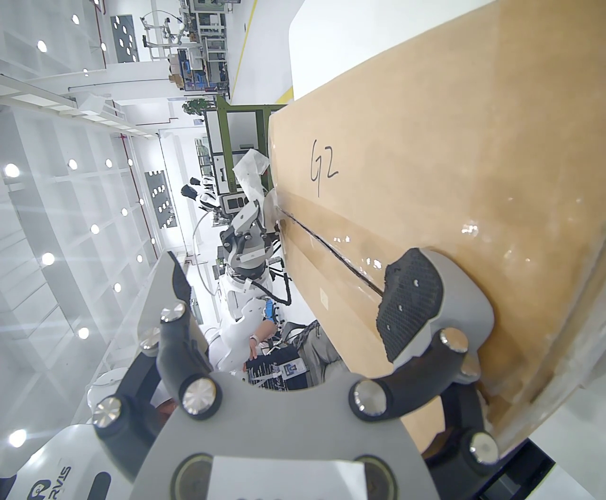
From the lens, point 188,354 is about 6.9 cm away.
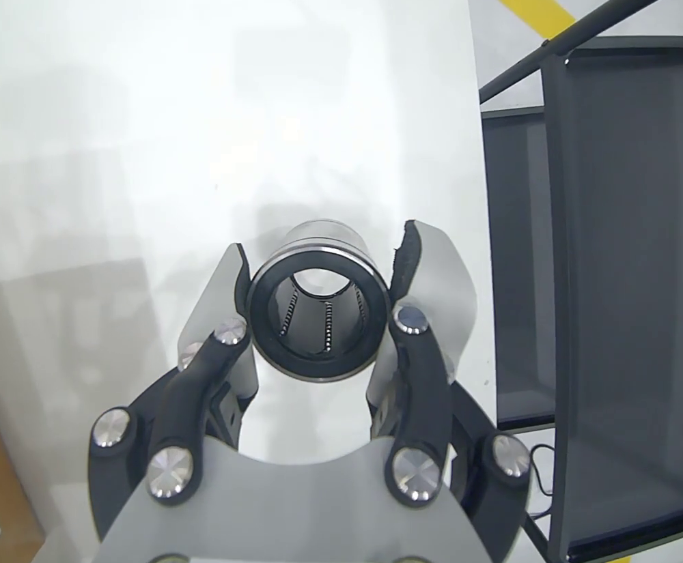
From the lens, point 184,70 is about 16.8 cm away.
